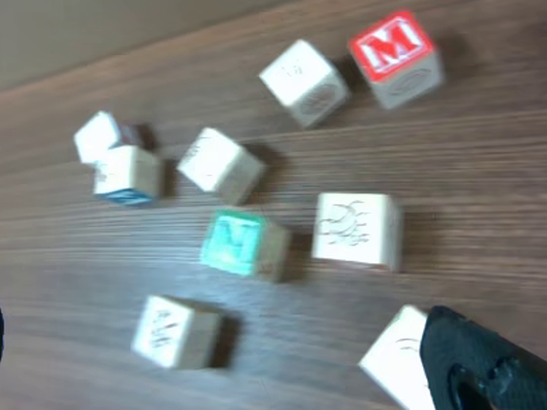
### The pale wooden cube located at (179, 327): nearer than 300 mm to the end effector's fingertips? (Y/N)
Y

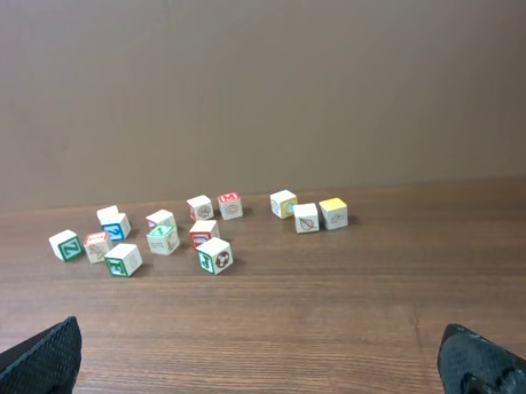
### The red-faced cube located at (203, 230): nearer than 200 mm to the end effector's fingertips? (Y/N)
N

